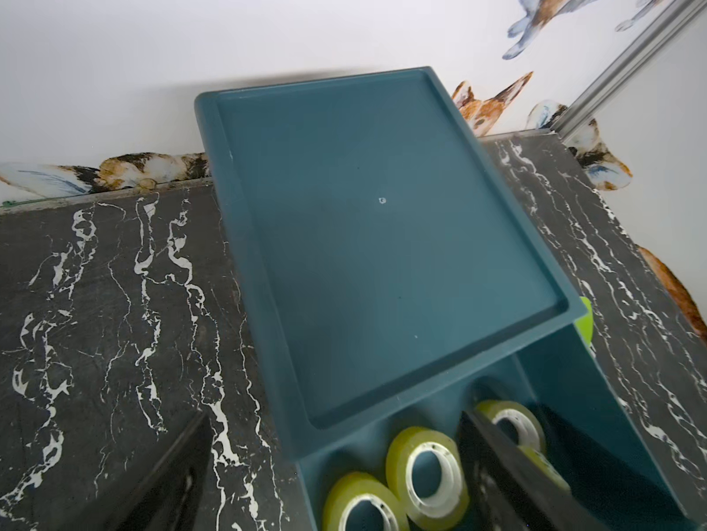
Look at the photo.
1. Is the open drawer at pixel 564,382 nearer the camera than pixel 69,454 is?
yep
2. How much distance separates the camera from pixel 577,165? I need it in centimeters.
59.7 centimeters
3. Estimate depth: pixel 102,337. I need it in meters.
0.312 meters
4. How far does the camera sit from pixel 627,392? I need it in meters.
0.435 meters
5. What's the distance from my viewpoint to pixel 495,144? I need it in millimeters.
569 millimeters
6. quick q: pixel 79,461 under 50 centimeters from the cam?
yep
